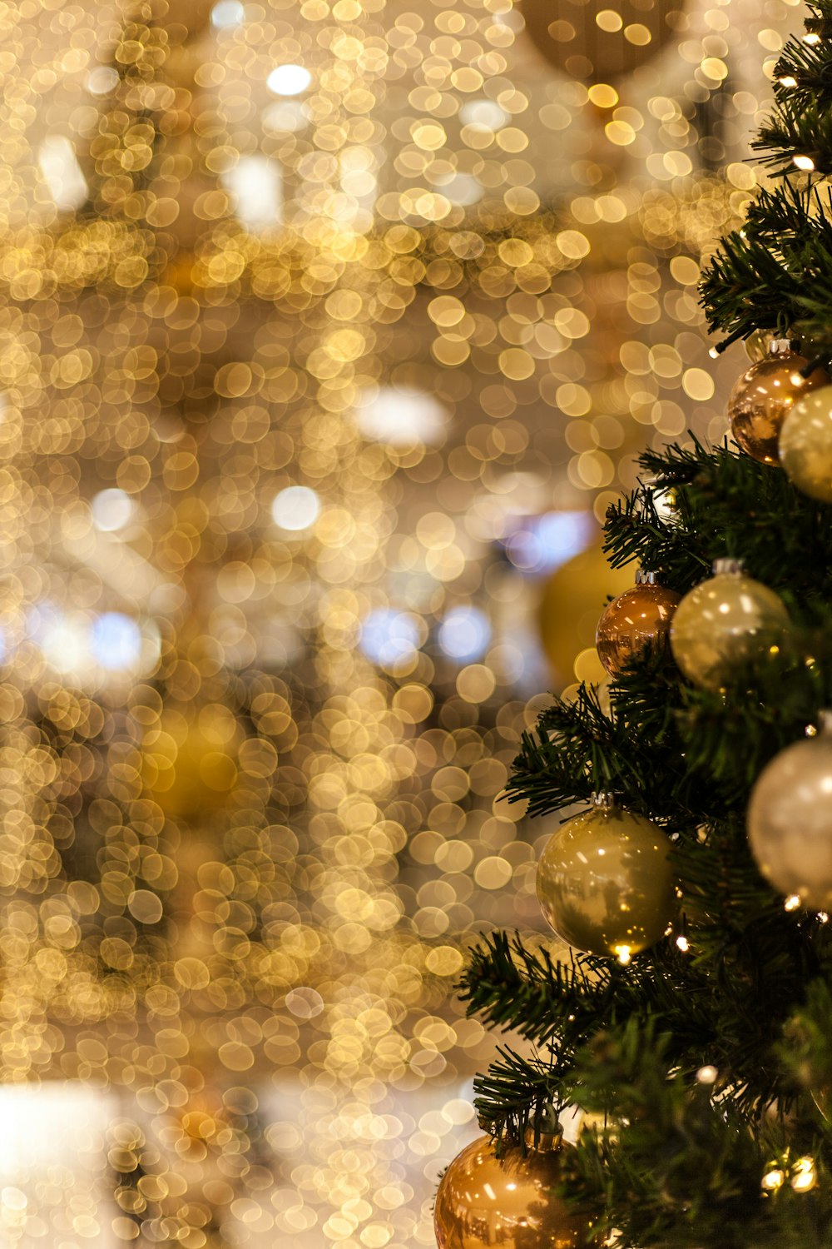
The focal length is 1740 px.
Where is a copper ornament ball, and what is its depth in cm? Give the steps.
Location: (635, 622)
Edges: (604, 666), (664, 586)
Size in pixels = sqrt((664 - 604)**2 + (666 - 586)**2) = 100 px
Physical size ~ 5.8 cm
Depth = focal length * physical size / size in pixels = 1740 * 5.8 / 100 = 100.9 cm
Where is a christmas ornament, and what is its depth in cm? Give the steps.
Location: (606, 881)
Edges: (597, 794), (620, 961)
Size in pixels = sqrt((620 - 597)**2 + (961 - 794)**2) = 169 px
Physical size ~ 9.4 cm
Depth = focal length * physical size / size in pixels = 1740 * 9.4 / 169 = 96.8 cm
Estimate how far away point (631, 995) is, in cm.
98.2
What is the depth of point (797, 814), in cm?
87.7
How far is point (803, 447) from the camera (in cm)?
92.0
